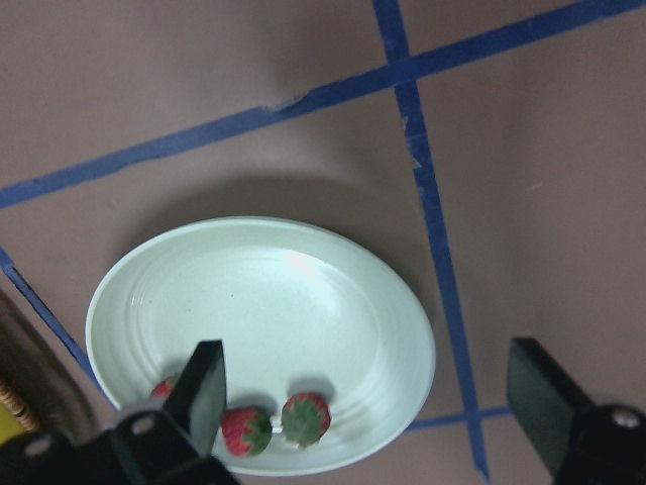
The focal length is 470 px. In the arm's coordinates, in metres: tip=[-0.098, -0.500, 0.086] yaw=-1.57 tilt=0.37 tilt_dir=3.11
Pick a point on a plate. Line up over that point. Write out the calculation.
Plate: pixel (304, 293)
Spot straight below the gripper: (358, 213)
Gap right in the picture ≈ -0.030 m
Gap up in the picture ≈ -0.045 m
Picture right, in the arm's axes = (cos(yaw), sin(yaw)) = (cos(-1.57), sin(-1.57)) = (0.001, -1.000)
Picture up, in the arm's axes = (-sin(yaw), cos(yaw)) = (1.000, 0.001)
Move = gap right * picture right + gap up * picture up = -0.030 * (0.001, -1.000) + (-0.045) * (1.000, 0.001) = (-0.045, 0.030) m
Goal = tip + move = (-0.098, -0.500) + (-0.045, 0.030) = (-0.143, -0.470) m
Distance to move = sqrt((-0.045)^2 + 0.030^2) = 0.054 m
Lined up before the move (within 0.02 m)? 0.054 >= 0.02, so no
